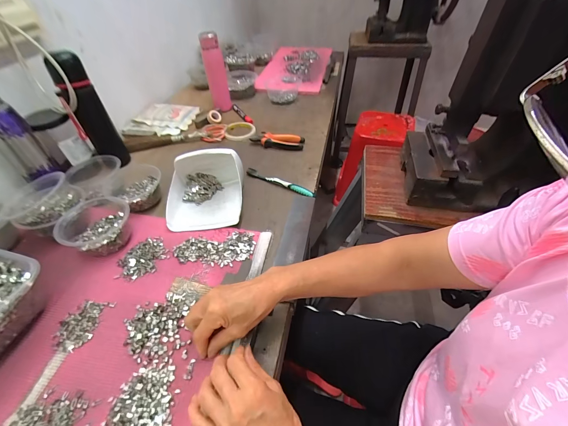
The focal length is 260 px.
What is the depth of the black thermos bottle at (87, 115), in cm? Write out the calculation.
Edge pixels: (60, 50), (121, 166)
True size parallel to the image plane ~ 30.0 cm
Size in the image = sqrt((121 - 60)**2 + (166 - 50)**2) = 131 px
Distance = focal length * true size / size in the image = 260 * 30.0 / 131 = 59.5 cm
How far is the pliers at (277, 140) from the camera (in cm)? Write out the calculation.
Edge pixels: (249, 138), (304, 143)
True size parallel to the image plane ~ 15.6 cm
Size in the image = sqrt((304 - 249)**2 + (143 - 138)**2) = 55 px
Distance = focal length * true size / size in the image = 260 * 15.6 / 55 = 73.7 cm
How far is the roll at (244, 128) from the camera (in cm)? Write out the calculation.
Edge pixels: (224, 132), (256, 130)
True size parallel to the image plane ~ 9.6 cm
Size in the image = sqrt((256 - 224)**2 + (132 - 130)**2) = 32 px
Distance = focal length * true size / size in the image = 260 * 9.6 / 32 = 78.0 cm
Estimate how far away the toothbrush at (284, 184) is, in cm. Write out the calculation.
Edge pixels: (246, 170), (315, 195)
True size parallel to the image plane ~ 17.1 cm
Size in the image = sqrt((315 - 246)**2 + (195 - 170)**2) = 73 px
Distance = focal length * true size / size in the image = 260 * 17.1 / 73 = 60.9 cm
